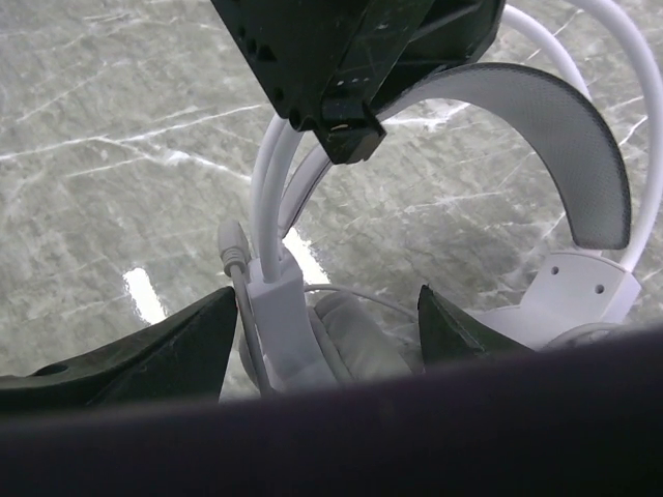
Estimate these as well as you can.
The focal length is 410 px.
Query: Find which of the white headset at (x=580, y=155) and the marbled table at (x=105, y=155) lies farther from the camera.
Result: The marbled table
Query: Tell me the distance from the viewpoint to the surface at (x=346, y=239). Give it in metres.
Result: 0.276m
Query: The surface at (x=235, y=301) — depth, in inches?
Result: 5.7in
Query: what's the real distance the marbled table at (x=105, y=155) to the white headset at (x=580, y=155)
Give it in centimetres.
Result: 31.1cm
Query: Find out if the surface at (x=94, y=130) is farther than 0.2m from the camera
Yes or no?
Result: Yes
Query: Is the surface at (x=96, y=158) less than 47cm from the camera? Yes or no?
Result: Yes
